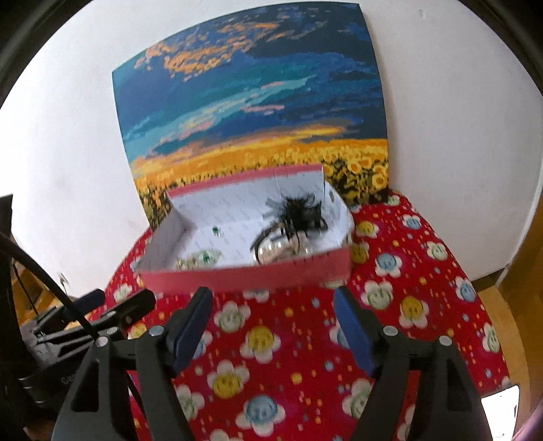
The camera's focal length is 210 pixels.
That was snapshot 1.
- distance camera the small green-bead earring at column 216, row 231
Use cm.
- 35 cm
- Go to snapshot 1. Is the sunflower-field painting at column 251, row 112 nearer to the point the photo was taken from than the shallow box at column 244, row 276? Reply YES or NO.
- NO
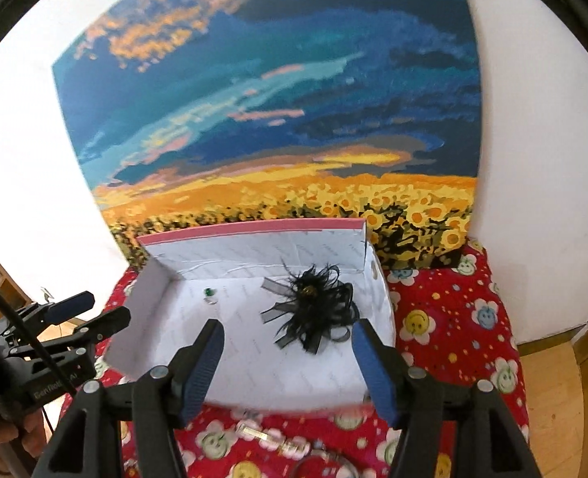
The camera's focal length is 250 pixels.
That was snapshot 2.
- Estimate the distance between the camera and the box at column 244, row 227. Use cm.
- 25 cm
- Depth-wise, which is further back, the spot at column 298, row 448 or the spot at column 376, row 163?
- the spot at column 376, row 163
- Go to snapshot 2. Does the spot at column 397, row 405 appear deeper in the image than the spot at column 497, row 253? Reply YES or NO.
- NO
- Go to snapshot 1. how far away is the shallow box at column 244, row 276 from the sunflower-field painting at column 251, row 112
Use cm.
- 25 cm
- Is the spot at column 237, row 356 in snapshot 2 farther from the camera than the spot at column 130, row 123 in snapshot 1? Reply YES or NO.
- NO
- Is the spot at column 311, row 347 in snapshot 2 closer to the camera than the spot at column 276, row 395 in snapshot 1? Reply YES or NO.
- NO
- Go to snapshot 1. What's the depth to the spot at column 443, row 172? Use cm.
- 33 cm
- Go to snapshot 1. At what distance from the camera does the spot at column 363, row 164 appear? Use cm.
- 31 cm
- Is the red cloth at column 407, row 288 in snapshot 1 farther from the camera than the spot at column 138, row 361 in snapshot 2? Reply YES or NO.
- NO
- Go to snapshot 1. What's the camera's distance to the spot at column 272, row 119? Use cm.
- 29 cm
